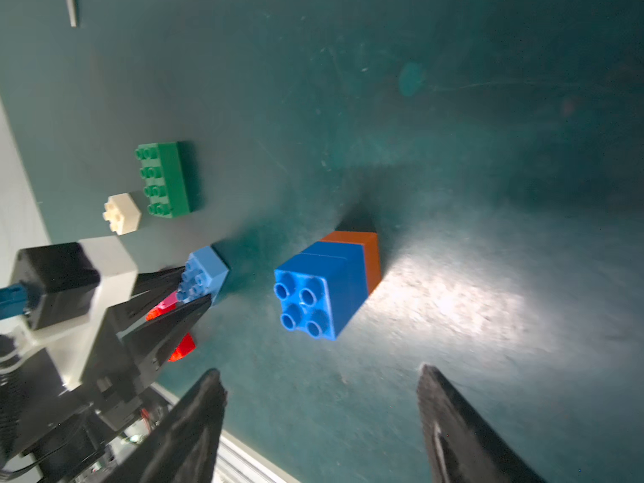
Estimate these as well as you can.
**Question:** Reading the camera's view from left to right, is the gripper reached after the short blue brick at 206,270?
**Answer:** yes

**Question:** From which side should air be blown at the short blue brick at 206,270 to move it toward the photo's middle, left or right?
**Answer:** left

